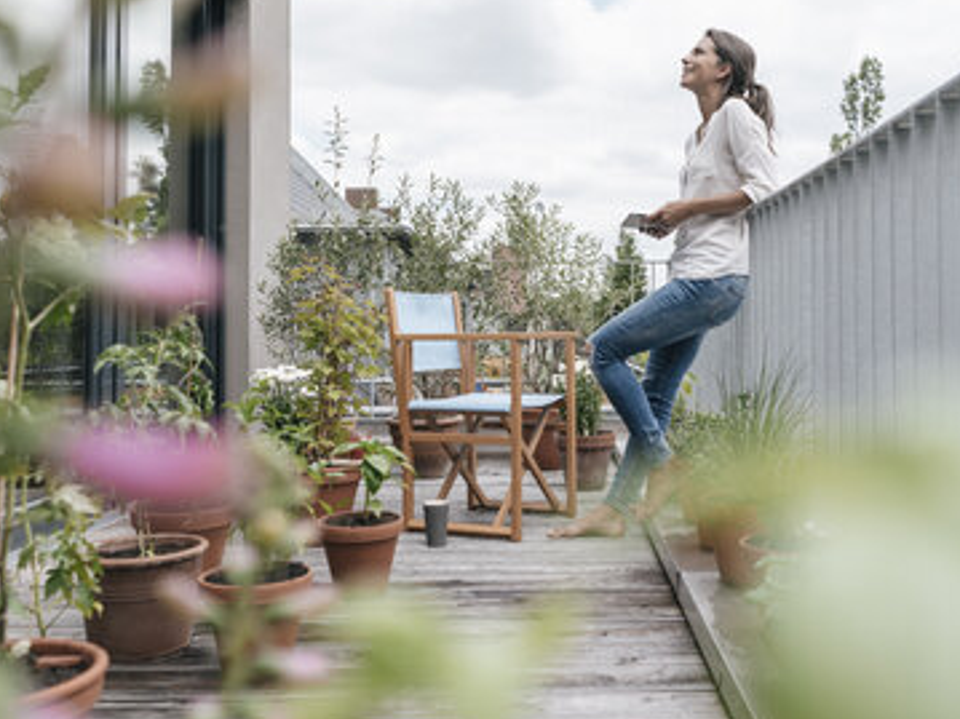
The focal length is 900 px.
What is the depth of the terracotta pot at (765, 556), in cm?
209.4
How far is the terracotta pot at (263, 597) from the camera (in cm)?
186.1
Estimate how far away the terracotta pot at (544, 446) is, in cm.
446.9
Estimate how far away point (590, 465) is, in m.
4.05
